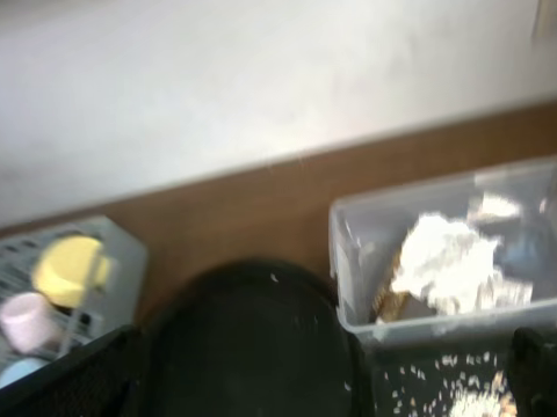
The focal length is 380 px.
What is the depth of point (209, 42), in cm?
56.3
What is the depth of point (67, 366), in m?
0.07
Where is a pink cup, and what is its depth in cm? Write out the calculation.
Location: (33, 331)
Edges: (18, 294), (37, 347)
Apparent size = sqrt((37 - 18)**2 + (347 - 294)**2) = 56 px
Physical size ~ 8.4 cm
Depth = focal length * physical size / apparent size = 380 * 8.4 / 56 = 57.0 cm
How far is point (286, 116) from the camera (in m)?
0.68
